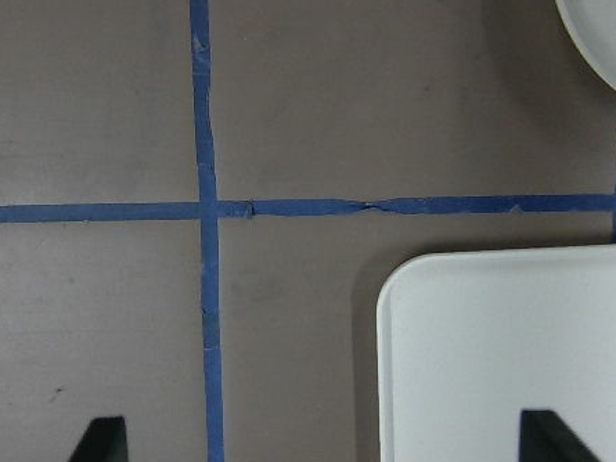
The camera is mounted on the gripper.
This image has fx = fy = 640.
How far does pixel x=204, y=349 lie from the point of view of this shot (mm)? 384
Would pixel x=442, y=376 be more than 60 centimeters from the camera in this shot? no
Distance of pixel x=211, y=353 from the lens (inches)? 15.1
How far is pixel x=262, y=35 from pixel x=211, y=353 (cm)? 18.8
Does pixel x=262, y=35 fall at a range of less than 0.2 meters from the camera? no
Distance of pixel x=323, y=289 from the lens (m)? 0.379
